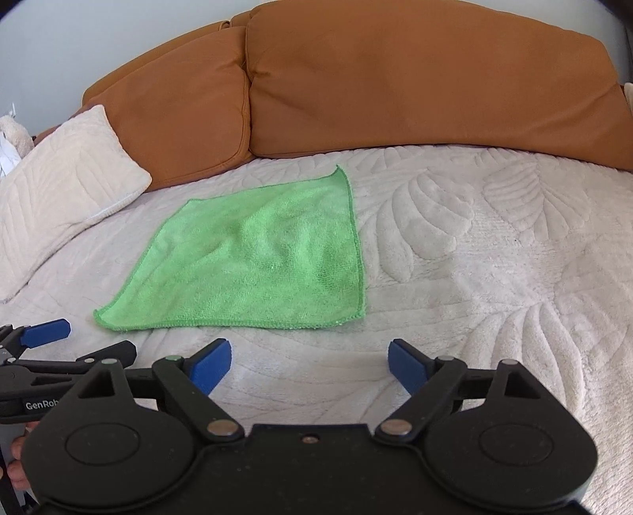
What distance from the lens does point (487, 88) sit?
38.6cm

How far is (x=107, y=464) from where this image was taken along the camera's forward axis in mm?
37

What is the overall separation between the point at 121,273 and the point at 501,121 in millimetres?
631

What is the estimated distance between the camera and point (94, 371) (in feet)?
0.229

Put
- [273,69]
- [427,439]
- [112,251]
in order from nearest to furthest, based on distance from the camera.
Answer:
[427,439], [112,251], [273,69]

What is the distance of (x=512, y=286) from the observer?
17.7cm

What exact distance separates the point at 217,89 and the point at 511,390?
64.2 centimetres

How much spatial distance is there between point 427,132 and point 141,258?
46.4 cm

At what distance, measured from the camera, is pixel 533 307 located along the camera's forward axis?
0.521 feet

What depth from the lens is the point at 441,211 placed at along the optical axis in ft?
0.856

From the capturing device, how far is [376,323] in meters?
0.184

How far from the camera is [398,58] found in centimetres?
40.8

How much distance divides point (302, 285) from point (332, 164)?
0.263 m

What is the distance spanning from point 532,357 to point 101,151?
0.658 metres

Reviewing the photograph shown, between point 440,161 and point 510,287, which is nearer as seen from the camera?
point 510,287

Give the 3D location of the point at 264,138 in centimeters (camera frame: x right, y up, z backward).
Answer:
(-8.6, 25.2, -50.7)

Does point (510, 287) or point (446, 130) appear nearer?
point (510, 287)

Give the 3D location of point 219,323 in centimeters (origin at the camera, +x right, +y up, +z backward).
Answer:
(-6.4, -3.5, -19.9)

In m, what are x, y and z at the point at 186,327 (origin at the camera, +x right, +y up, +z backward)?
(-0.093, -0.040, -0.205)

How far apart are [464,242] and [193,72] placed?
0.629 m

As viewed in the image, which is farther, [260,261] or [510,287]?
[260,261]

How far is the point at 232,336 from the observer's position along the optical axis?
0.632ft

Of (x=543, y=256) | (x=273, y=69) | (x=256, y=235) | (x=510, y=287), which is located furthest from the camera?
(x=273, y=69)
